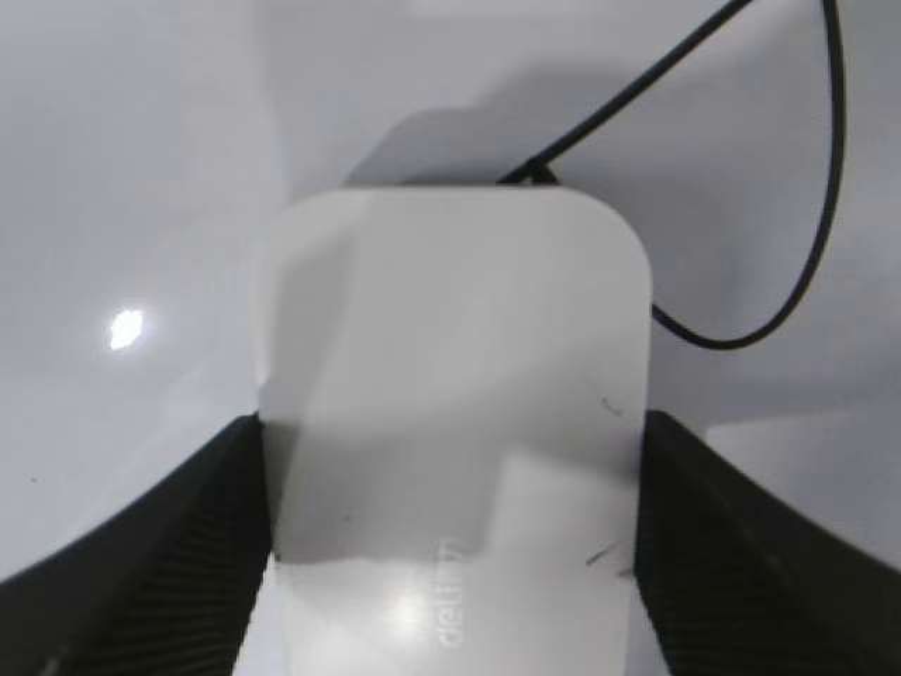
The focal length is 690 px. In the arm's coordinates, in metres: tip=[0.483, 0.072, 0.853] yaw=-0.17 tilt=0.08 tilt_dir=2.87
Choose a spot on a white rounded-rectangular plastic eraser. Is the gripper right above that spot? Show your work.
White rounded-rectangular plastic eraser: at (459, 409)
Spot straight below the gripper: (447, 457)
Error right in the picture ~ 0.002 m
Error up in the picture ~ 0.014 m
Picture right, in the arm's axes = (cos(yaw), sin(yaw)) = (cos(-0.17), sin(-0.17)) = (0.986, -0.169)
Picture up, in the arm's axes = (-sin(yaw), cos(yaw)) = (0.169, 0.986)
Move = error right * picture right + error up * picture up = 0.002 * (0.986, -0.169) + 0.014 * (0.169, 0.986) = (0.004, 0.013) m
Goal = tip + move = (0.483, 0.072) + (0.004, 0.013) = (0.487, 0.085) m
Distance to move = sqrt(0.004**2 + 0.013**2) = 0.014 m
Lined up (within 0.02 m)? 0.014 < 0.02, so yes
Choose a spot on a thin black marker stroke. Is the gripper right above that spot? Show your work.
Thin black marker stroke: at (810, 272)
Spot straight below the gripper: (447, 457)
Error right in the picture ~ 0.068 m
Error up in the picture ~ 0.026 m
Picture right, in the arm's axes = (cos(yaw), sin(yaw)) = (cos(-0.17), sin(-0.17)) = (0.986, -0.169)
Picture up, in the arm's axes = (-sin(yaw), cos(yaw)) = (0.169, 0.986)
Move = error right * picture right + error up * picture up = 0.068 * (0.986, -0.169) + 0.026 * (0.169, 0.986) = (0.071, 0.014) m
Goal = tip + move = (0.483, 0.072) + (0.071, 0.014) = (0.554, 0.086) m
Distance to move = sqrt(0.071**2 + 0.014**2) = 0.072 m
Lined up (within 0.02 m)? 0.072 >= 0.02, so no
